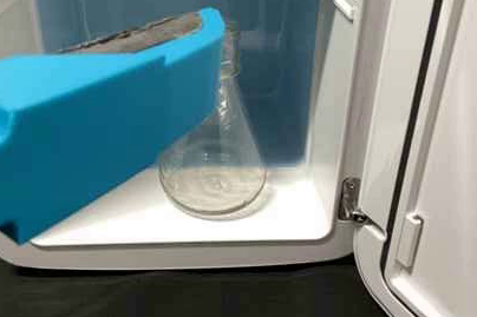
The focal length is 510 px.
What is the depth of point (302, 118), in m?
0.425
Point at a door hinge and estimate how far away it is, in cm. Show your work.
Pixel: (351, 211)
Opposite edges: (353, 178), (353, 220)
Apparent size = 220 − 178 = 42 px
Actual size ≈ 2.7 cm
Distance = focal length × actual size / apparent size = 510 × 2.7 / 42 = 32.8 cm
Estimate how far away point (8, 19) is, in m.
0.324
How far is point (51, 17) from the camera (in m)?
0.411
